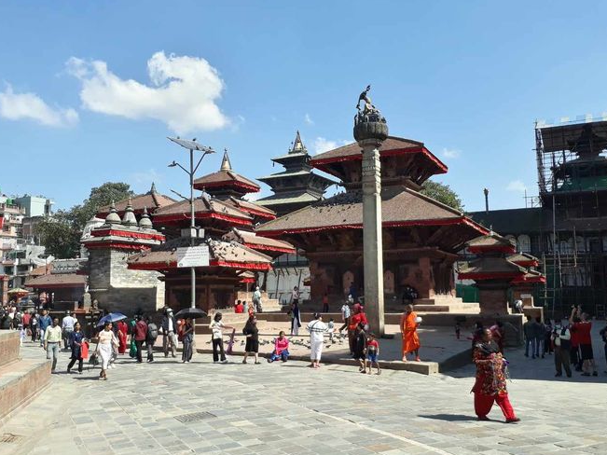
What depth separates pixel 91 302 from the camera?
97.8 feet

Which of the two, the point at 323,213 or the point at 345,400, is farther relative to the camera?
the point at 323,213

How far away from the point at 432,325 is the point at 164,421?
1757 cm

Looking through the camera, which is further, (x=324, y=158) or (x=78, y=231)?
(x=78, y=231)

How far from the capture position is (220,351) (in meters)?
16.3

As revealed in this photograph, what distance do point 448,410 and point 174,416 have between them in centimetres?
461

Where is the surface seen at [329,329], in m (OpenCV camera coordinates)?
(0.93, 3.65, 19.34)

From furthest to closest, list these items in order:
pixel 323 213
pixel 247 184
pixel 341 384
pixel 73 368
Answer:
pixel 247 184
pixel 323 213
pixel 73 368
pixel 341 384

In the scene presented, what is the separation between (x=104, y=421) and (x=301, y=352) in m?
8.71

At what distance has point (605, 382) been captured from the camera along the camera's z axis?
13.0m

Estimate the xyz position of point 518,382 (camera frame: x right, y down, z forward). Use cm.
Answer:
(512, 369, 1287)

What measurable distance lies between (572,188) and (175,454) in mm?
49273

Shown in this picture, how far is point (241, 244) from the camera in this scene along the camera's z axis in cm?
3002

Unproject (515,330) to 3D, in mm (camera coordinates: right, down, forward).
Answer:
(8456, 4116, 21636)

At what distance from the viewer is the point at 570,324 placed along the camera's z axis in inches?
581

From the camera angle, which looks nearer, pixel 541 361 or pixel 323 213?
pixel 541 361

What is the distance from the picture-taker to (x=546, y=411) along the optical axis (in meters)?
9.21

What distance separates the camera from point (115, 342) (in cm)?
1650

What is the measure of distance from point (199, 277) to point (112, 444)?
20300 millimetres

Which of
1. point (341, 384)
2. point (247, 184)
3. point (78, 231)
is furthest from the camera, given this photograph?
point (78, 231)

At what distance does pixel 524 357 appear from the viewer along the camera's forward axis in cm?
1863

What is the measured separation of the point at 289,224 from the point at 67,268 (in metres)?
28.3

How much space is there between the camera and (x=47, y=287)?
157 ft
